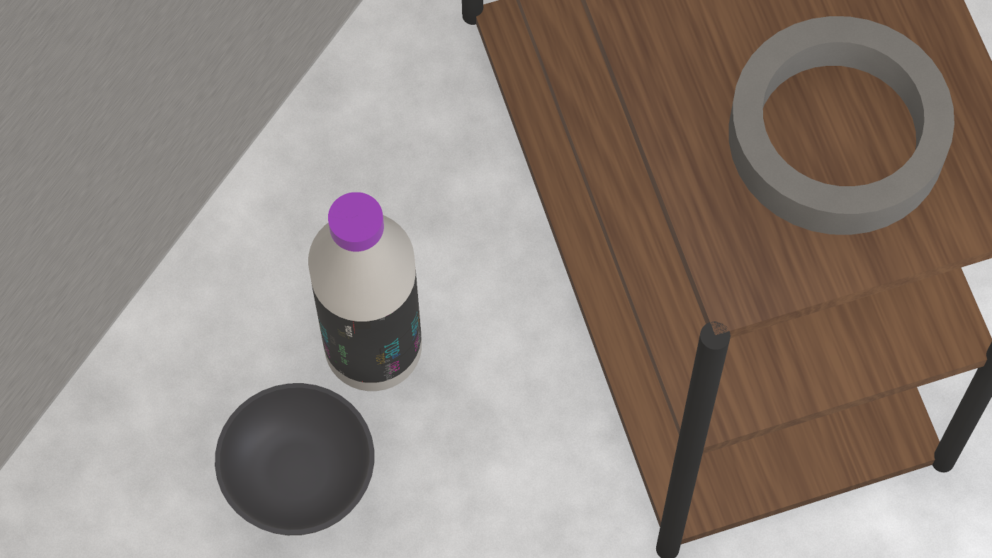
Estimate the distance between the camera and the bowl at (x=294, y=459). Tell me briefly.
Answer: Maybe 1.45 m.
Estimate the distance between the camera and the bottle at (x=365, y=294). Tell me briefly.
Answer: Maybe 1.34 m.
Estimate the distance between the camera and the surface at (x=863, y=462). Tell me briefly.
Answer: Maybe 1.45 m.
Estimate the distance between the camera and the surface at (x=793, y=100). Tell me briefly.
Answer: Maybe 1.16 m.
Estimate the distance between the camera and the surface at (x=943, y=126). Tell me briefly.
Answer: Maybe 1.13 m.
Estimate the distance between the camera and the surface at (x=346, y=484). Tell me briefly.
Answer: Maybe 1.44 m.
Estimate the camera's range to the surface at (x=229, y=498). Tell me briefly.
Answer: About 1.42 m.
